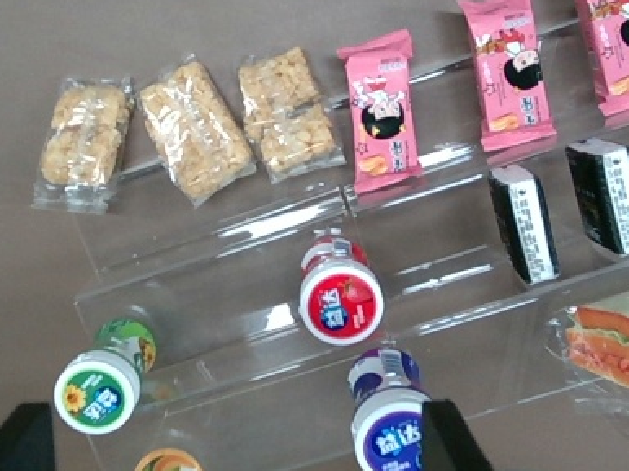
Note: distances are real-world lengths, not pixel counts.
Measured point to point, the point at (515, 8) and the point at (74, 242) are 17.0 inches apart.
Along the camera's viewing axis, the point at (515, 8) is 18.9 inches out.
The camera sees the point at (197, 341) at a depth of 23.7 inches.
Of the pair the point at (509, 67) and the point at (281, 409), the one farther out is the point at (281, 409).
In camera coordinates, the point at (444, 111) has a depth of 22.0 inches.
